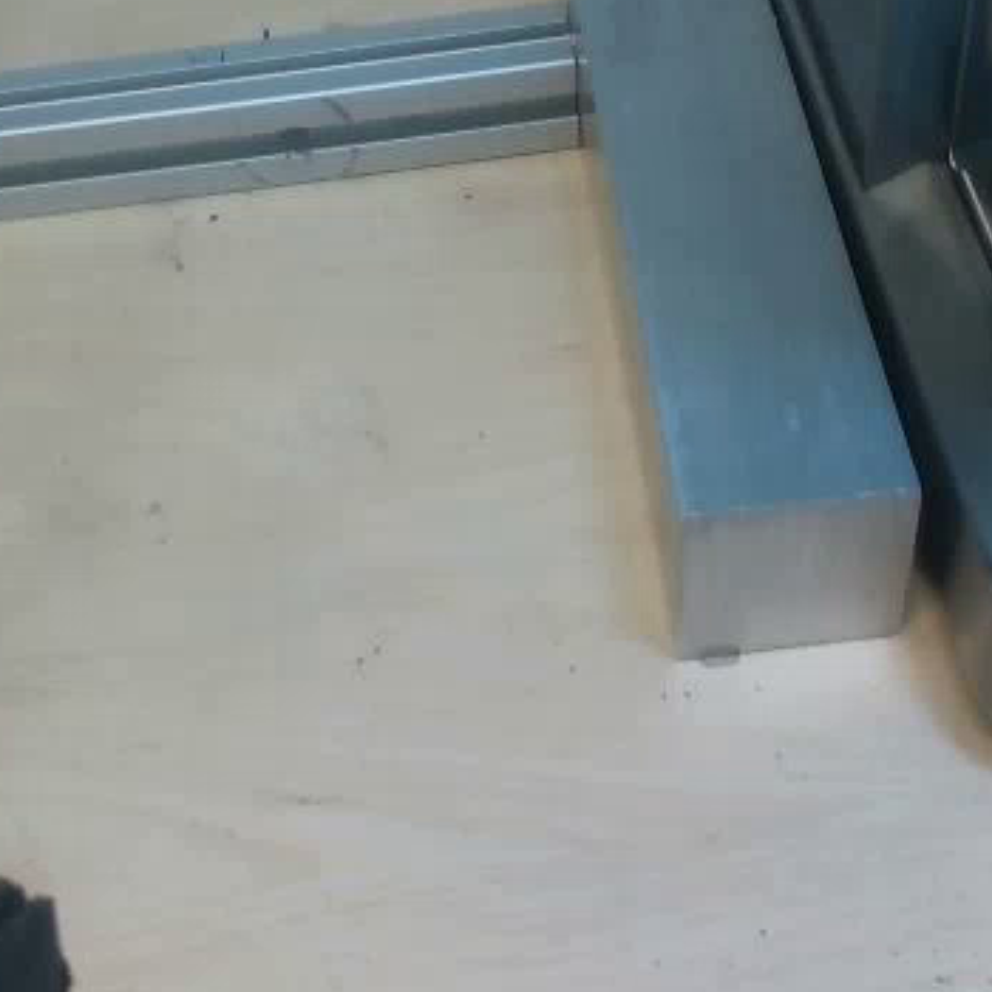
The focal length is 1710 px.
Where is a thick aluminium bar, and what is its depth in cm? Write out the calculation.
Pixel: (321, 106)
Edge pixels: (73, 68), (91, 208)
Span in pixels = √((91 − 73)² + (208 − 68)²) = 141 px
True span ≈ 4.1 cm
Depth = focal length × true span / span in pixels = 1710 × 4.1 / 141 = 49.7 cm
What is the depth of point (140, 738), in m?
0.389
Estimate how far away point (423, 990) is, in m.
0.346
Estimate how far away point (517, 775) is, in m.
0.376
